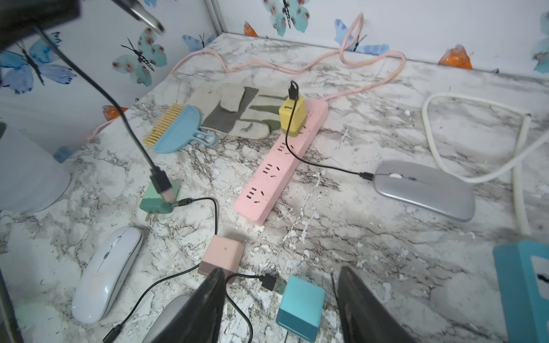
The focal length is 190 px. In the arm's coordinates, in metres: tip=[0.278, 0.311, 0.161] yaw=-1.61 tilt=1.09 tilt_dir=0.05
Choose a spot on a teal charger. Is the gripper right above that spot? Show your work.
Teal charger: pixel (299, 309)
Spot straight below the gripper: (297, 299)
Error right in the picture ≈ 0.001 m
Error up in the picture ≈ -0.008 m
Picture right, in the arm's axes = (cos(yaw), sin(yaw)) = (cos(-1.61), sin(-1.61)) = (-0.039, -0.999)
Picture up, in the arm's axes = (-sin(yaw), cos(yaw)) = (0.999, -0.039)
Move = error right × picture right + error up × picture up = 0.001 × (-0.039, -0.999) + (-0.008) × (0.999, -0.039) = (-0.008, -0.001) m
Target = tip + move = (0.278, 0.311) + (-0.008, -0.001) = (0.270, 0.310) m
Length of the move = √((-0.008)² + (-0.001)²) = 0.008 m
Lined up (within 0.02 m)? 0.008 < 0.02, so yes
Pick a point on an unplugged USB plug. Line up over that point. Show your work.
Unplugged USB plug: pixel (273, 283)
Spot straight below the gripper: (297, 299)
Error right in the picture ≈ -0.028 m
Error up in the picture ≈ 0.016 m
Picture right, in the arm's axes = (cos(yaw), sin(yaw)) = (cos(-1.61), sin(-1.61)) = (-0.039, -0.999)
Picture up, in the arm's axes = (-sin(yaw), cos(yaw)) = (0.999, -0.039)
Move = error right × picture right + error up × picture up = -0.028 × (-0.039, -0.999) + 0.016 × (0.999, -0.039) = (0.017, 0.027) m
Target = tip + move = (0.278, 0.311) + (0.017, 0.027) = (0.295, 0.338) m
Length of the move = √(0.017² + 0.027²) = 0.032 m
Lined up to begin with (within 0.02 m)? 0.032 ≥ 0.02, so no
